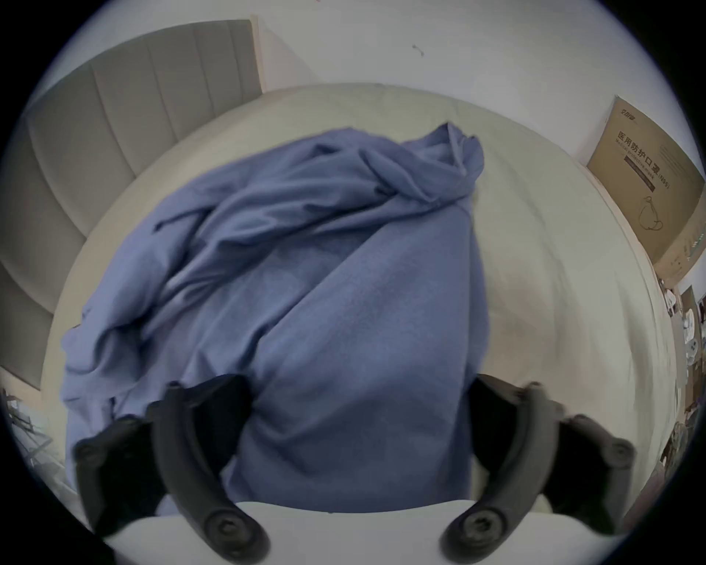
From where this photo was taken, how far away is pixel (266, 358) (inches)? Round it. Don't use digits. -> three inches
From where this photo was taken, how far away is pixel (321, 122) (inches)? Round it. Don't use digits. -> nine inches
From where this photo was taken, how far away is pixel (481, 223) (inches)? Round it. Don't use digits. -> five inches
